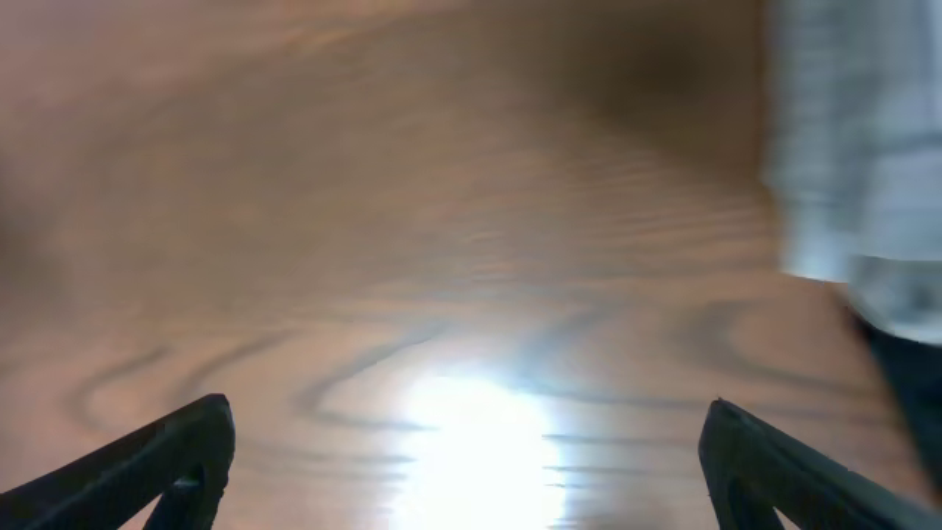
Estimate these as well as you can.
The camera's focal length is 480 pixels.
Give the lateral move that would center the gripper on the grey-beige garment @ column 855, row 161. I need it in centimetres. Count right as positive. 15.8
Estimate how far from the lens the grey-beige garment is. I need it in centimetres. 19.2
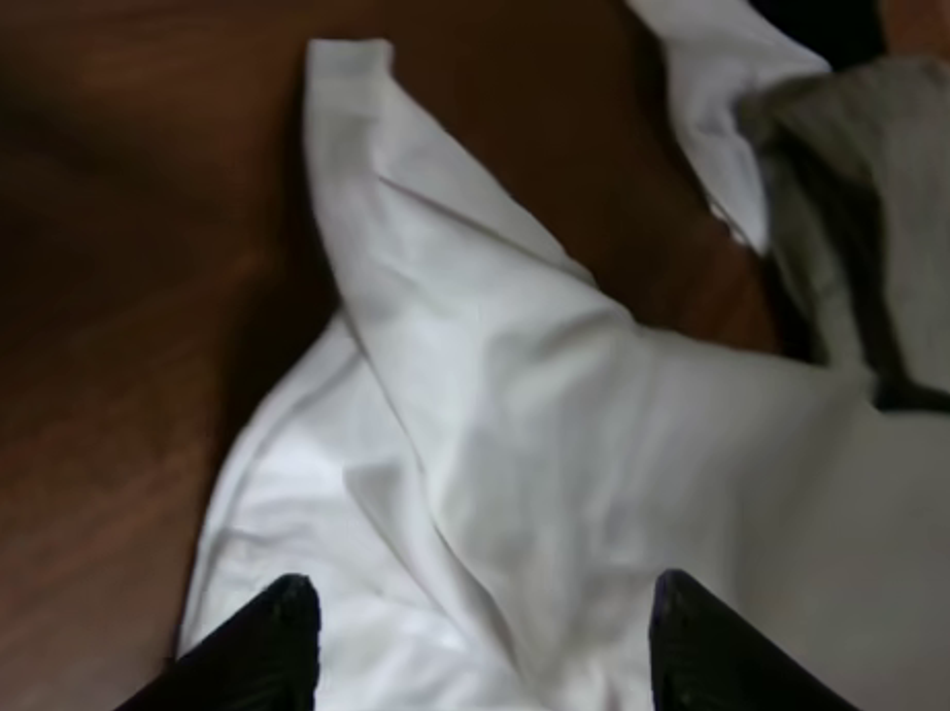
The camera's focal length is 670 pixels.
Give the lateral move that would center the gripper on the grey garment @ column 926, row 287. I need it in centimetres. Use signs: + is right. 21.7
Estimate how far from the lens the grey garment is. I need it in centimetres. 31.6
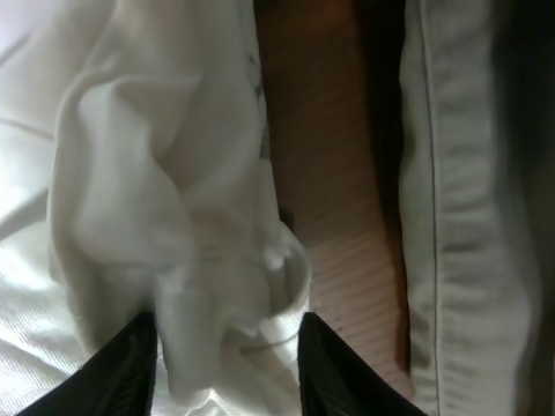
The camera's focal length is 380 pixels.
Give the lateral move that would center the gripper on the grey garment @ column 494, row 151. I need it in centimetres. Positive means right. 5.8
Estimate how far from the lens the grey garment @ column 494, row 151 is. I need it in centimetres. 8.1
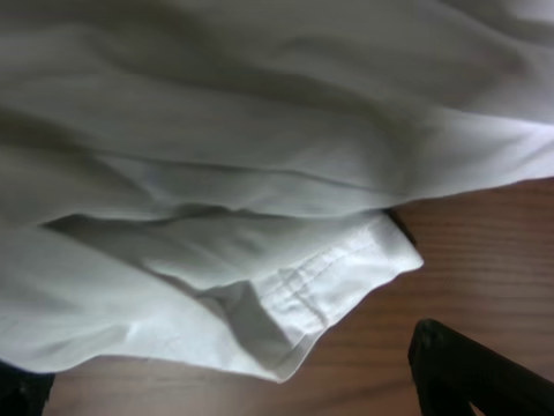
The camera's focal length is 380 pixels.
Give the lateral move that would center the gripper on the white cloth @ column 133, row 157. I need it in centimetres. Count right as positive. -2.1
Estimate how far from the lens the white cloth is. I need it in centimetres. 9.1
